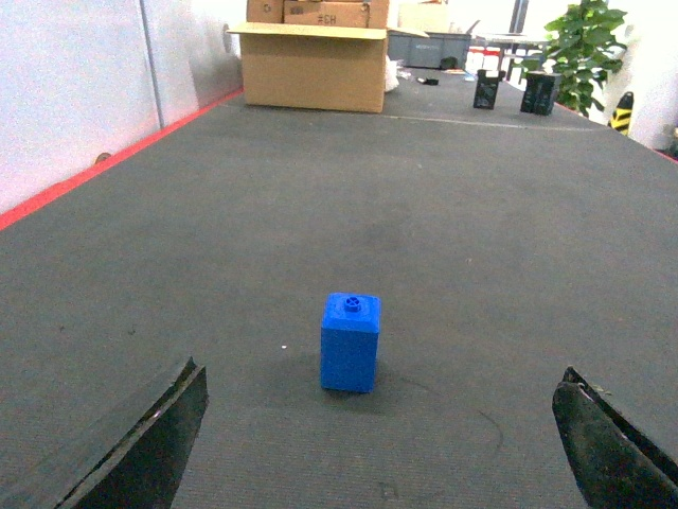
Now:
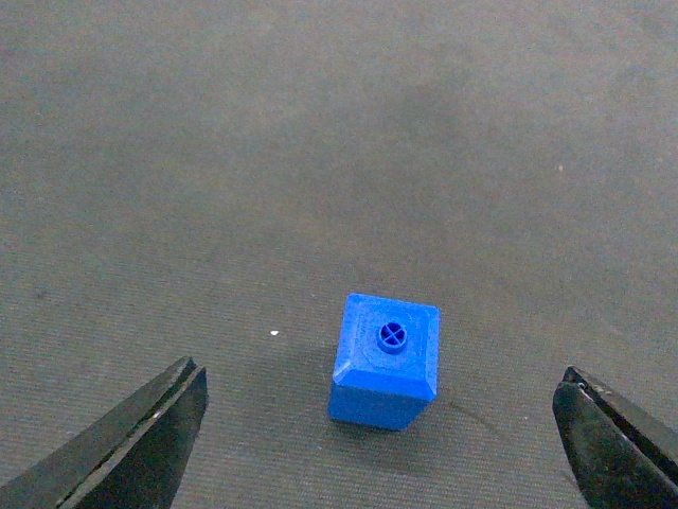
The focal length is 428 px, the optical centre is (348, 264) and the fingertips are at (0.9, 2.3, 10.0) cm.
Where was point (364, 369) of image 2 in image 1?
[338, 318]
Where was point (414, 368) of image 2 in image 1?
[366, 317]
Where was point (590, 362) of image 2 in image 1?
[495, 356]
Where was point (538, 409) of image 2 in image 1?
[460, 380]
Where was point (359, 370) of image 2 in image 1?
[335, 319]
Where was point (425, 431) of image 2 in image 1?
[385, 393]
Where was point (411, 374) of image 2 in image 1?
[364, 319]
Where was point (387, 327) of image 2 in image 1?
[349, 298]
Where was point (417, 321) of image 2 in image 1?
[367, 299]
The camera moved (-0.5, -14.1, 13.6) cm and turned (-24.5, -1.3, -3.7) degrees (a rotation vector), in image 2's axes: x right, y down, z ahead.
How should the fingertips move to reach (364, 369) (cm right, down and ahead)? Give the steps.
In image 1: (338, 318)
Lens distortion: small
With the camera's turn undone = (338, 318) rotated by (24.5, 1.3, 3.7) degrees = (350, 130)
Shift in y = 130 - 369 = -239 px
Pixels from centre = 130 - 264 = -134 px
Depth = (focal length * move down - pixels from centre * move ahead) / shift = (428 * (-14.1) - (-134) * 13.6) / (-239) = (-6034.8 - (-1822.4)) / (-239) = -4212.4 / (-239) = 17.6 cm
Right of the camera = (x - centre x) * depth / focal length = (364 - 348) * 17.6 / 428 = 0.7 cm
Down from the camera = (y - centre y) * depth / focal length = (369 - 264) * 17.6 / 428 = 4.3 cm
From the fingertips = (right, down, depth) - fingertips = (0.7, 4.3, 17.6) - (0.9, 2.3, 10.0) = (-0.2, 2.0, 7.6) cm
If I closed now, would that point be between the fingertips? no
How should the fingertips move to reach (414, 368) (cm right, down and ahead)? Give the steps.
In image 1: (366, 317)
Lens distortion: small
With the camera's turn undone = (366, 317) rotated by (24.5, 1.3, 3.7) degrees = (379, 131)
Shift in y = 131 - 368 = -237 px
Pixels from centre = 131 - 264 = -133 px
Depth = (focal length * move down - pixels from centre * move ahead) / shift = (428 * (-14.1) - (-133) * 13.6) / (-237) = (-6034.8 - (-1808.8)) / (-237) = -4226 / (-237) = 17.8 cm
Right of the camera = (x - centre x) * depth / focal length = (414 - 348) * 17.8 / 428 = 2.7 cm
Down from the camera = (y - centre y) * depth / focal length = (368 - 264) * 17.8 / 428 = 4.3 cm
From the fingertips = (right, down, depth) - fingertips = (2.7, 4.3, 17.8) - (0.9, 2.3, 10.0) = (1.8, 2.0, 7.8) cm
If I closed now, would that point be between the fingertips? no
